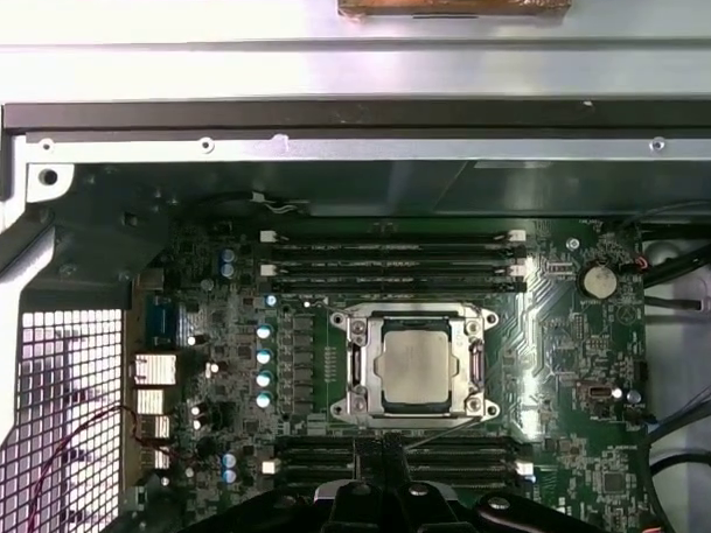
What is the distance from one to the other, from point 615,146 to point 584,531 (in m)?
0.107

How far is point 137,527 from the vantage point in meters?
0.250

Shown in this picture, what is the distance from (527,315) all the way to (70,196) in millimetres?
247

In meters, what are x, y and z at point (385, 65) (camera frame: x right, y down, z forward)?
(0.009, -0.063, 0.145)

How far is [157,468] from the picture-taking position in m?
0.269

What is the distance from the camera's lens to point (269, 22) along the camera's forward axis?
0.146 m

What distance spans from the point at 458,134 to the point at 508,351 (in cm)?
18.2

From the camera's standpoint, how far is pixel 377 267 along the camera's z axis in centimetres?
28.6

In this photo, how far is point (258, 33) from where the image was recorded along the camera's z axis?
0.146m

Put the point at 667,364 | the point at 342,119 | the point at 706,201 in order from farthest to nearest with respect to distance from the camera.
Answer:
the point at 667,364 → the point at 706,201 → the point at 342,119

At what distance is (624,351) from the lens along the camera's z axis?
11.18 inches

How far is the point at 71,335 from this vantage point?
0.206 m

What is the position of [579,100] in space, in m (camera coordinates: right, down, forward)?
(0.068, -0.050, 0.141)

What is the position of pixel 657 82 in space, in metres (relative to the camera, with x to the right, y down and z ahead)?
(0.095, -0.058, 0.145)

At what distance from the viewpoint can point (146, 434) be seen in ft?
0.875

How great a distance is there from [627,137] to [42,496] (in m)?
0.253

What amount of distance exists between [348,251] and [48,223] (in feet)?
0.543

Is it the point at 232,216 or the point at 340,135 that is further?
the point at 232,216

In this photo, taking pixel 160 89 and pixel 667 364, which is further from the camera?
pixel 667 364

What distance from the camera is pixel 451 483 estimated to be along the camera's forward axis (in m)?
0.274

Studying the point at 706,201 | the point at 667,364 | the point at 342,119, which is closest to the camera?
the point at 342,119

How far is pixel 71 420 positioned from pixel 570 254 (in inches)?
11.22

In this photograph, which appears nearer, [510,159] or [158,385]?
[510,159]
